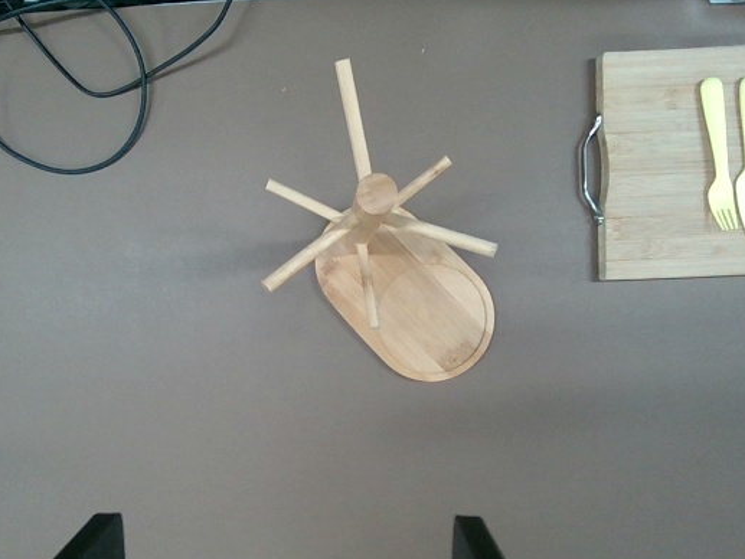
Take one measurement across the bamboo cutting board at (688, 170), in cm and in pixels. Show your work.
Physical size ≈ 23.6 cm
Edge pixels: (687, 50), (689, 276)
Size in pixels = sqrt((689 - 687)^2 + (276 - 50)^2) = 226 px
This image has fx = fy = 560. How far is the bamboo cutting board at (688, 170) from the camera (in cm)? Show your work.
Depth = focal length * physical size / size in pixels = 560 * 23.6 / 226 = 58.5 cm
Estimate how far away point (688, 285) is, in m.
0.611
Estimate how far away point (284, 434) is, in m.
0.625
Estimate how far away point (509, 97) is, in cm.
60.0
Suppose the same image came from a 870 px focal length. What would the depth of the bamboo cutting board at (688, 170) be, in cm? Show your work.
Depth = focal length * physical size / size in pixels = 870 * 23.6 / 226 = 90.8 cm
